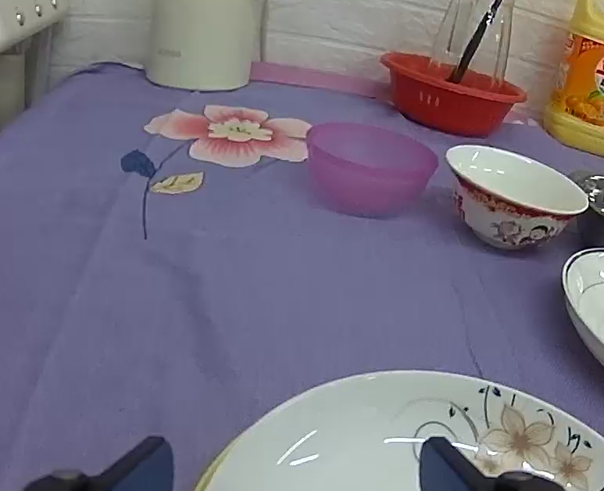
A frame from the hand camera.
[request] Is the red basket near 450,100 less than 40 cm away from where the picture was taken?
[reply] No
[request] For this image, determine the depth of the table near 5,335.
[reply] 25.3 cm
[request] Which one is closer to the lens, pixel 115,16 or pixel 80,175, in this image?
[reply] Pixel 80,175
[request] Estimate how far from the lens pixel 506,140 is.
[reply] 68.4 cm
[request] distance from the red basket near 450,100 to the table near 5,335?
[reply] 52.7 cm
